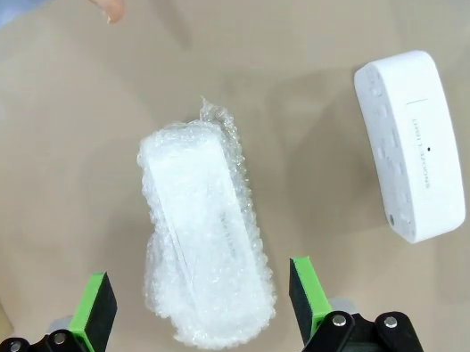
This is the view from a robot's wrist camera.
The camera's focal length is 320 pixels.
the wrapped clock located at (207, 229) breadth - 74 mm
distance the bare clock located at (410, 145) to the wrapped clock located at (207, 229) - 145 mm
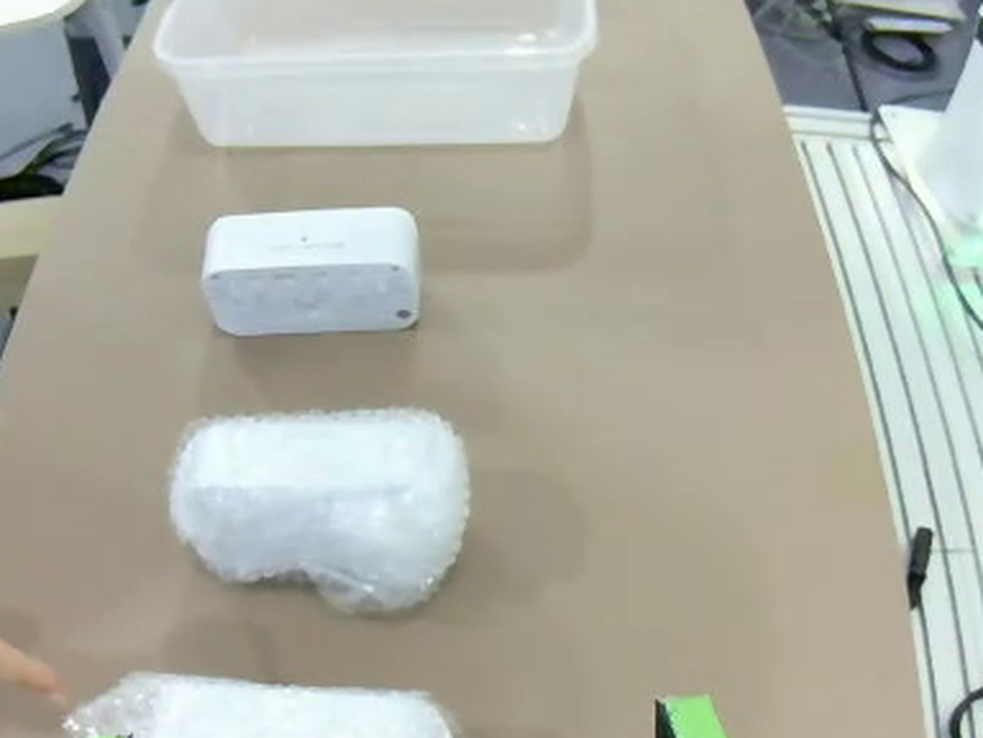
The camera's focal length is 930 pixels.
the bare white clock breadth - 81 mm
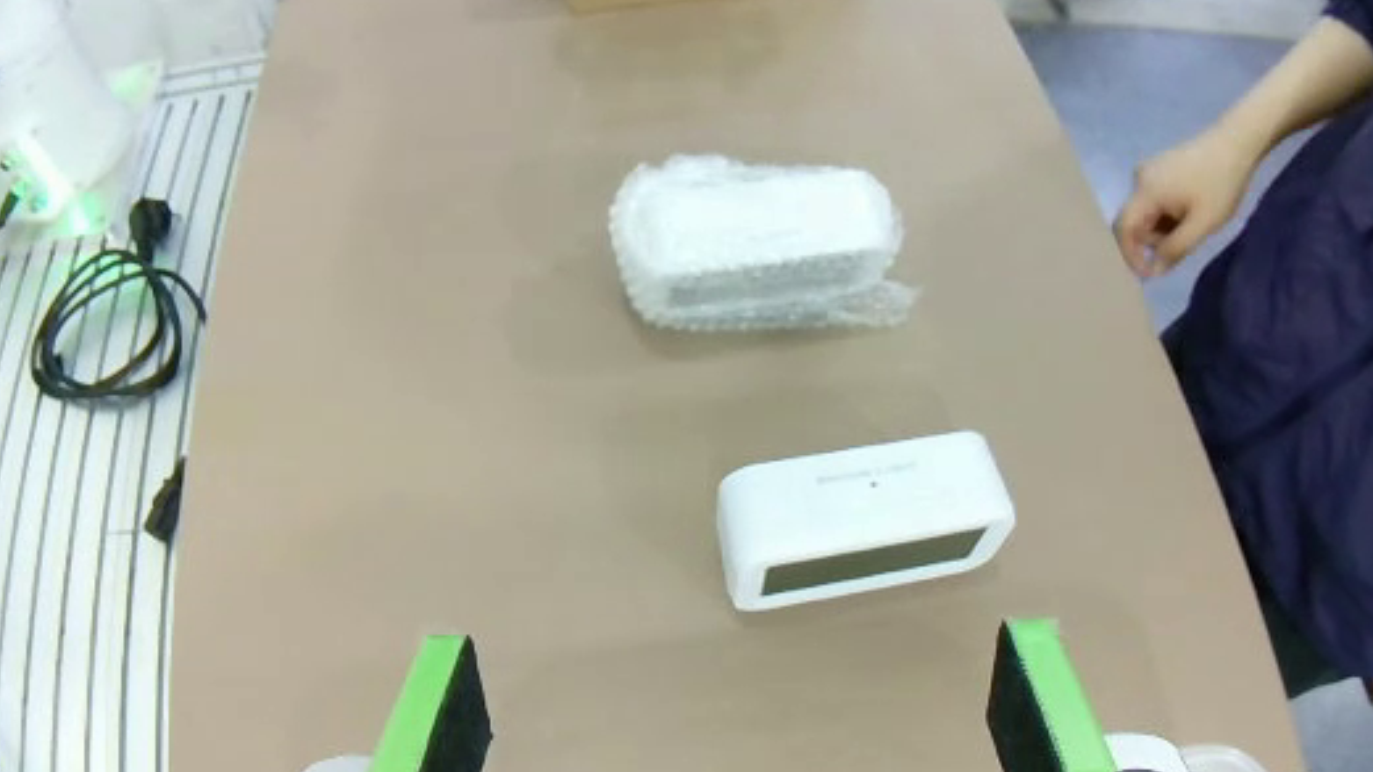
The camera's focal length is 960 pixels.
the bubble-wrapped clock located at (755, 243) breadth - 98 mm
